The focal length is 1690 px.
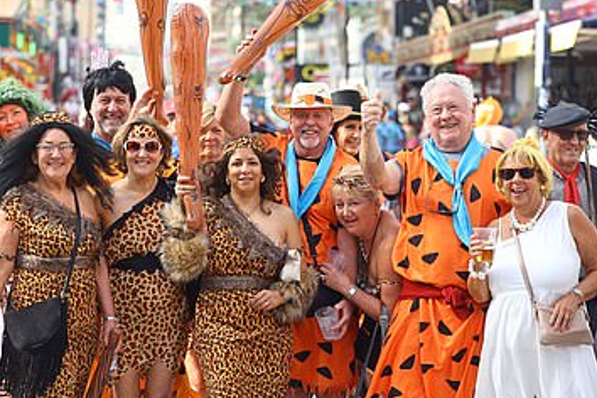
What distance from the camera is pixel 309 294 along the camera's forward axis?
752 centimetres

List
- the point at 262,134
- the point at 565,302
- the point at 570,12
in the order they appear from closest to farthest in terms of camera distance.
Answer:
the point at 565,302 → the point at 262,134 → the point at 570,12

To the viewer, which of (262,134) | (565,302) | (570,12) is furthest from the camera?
(570,12)

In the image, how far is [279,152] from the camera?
8.00m

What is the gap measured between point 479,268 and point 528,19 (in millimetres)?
24617

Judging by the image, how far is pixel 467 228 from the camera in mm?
7515

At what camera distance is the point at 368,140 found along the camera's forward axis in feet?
25.1

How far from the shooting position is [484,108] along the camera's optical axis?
13.1 m

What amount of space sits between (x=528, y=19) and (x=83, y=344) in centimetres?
2495

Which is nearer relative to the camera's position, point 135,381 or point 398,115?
point 135,381

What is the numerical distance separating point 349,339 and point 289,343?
447 millimetres

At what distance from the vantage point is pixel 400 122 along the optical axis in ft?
96.7

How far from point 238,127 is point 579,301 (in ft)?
7.03

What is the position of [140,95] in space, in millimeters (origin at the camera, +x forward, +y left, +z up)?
(8343, 778, 512)

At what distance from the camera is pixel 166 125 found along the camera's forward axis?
27.3ft

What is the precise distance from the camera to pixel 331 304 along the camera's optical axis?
7.86 metres

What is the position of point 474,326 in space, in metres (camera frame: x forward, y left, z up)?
(7.53, -0.78, -0.56)

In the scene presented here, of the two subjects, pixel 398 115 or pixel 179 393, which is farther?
pixel 398 115

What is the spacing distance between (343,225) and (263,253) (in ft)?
1.87

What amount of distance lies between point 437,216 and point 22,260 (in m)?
1.85

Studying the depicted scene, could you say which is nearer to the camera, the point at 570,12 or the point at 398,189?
the point at 398,189

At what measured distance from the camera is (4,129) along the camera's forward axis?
865 cm

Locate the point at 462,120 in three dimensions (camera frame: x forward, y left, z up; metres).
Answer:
(7.61, -0.74, 0.35)
